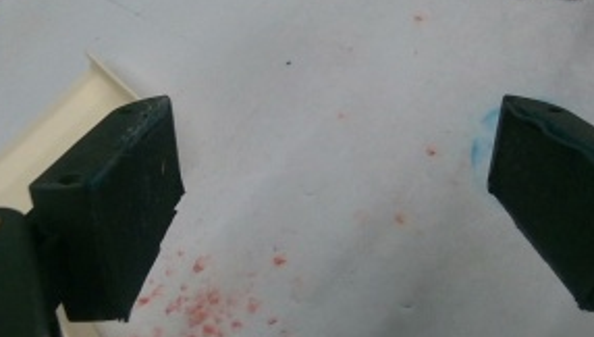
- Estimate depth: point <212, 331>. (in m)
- Around 0.160 m.
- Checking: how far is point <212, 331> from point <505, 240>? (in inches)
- approx 4.1 in
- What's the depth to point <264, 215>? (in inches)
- About 7.0 in from the camera.
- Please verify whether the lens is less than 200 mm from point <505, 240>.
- yes
